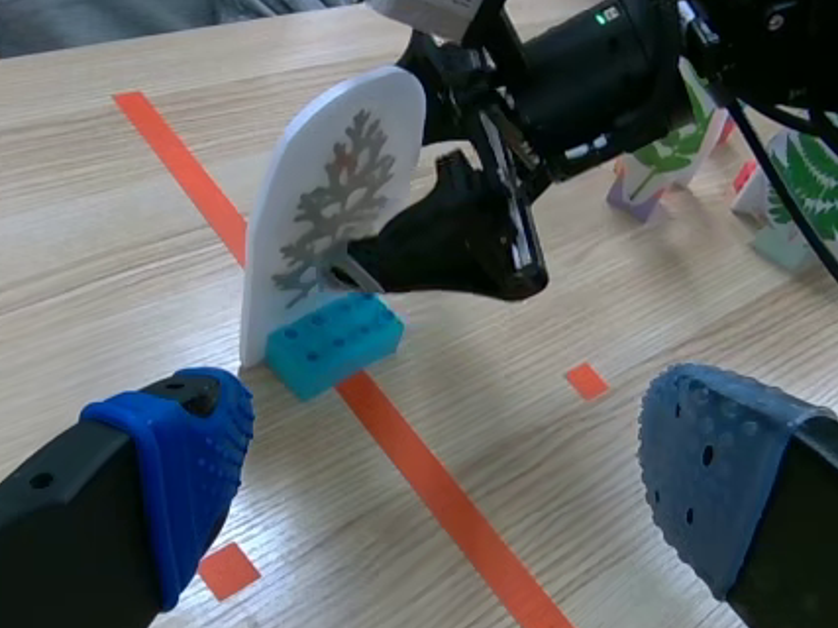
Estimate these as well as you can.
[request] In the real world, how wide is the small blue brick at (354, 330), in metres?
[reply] ~0.036 metres
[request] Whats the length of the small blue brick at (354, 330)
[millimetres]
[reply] ~67 millimetres
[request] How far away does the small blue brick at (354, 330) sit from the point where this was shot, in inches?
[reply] ~15.2 inches
